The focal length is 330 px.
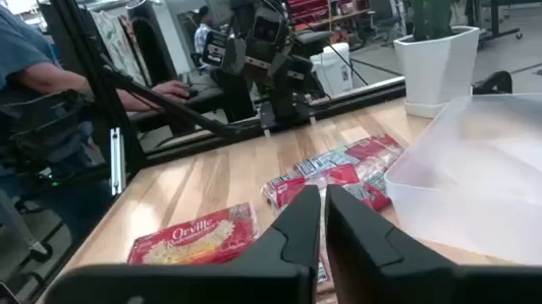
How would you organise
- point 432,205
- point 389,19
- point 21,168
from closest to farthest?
1. point 432,205
2. point 21,168
3. point 389,19

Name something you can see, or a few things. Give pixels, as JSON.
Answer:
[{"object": "person", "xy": [7, 60]}]

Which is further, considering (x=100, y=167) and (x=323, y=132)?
(x=100, y=167)

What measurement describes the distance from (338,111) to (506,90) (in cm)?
33.6

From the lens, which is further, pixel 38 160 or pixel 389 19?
pixel 389 19

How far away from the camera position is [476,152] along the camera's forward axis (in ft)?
1.452

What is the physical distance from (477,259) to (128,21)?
1.767 metres

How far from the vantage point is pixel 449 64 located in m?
0.538

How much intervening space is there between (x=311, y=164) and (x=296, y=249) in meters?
0.402

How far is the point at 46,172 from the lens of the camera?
79.3cm

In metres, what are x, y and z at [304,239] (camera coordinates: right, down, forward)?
(0.007, 0.018, 0.067)

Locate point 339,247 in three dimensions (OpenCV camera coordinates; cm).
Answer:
(1.7, 2.4, 8.2)

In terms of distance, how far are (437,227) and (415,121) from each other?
1.110ft

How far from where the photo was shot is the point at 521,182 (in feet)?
1.172

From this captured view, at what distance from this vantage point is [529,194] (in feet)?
1.107

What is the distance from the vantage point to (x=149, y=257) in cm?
39.5

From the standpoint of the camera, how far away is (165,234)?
438 millimetres

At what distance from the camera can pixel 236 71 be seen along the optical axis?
1.793ft
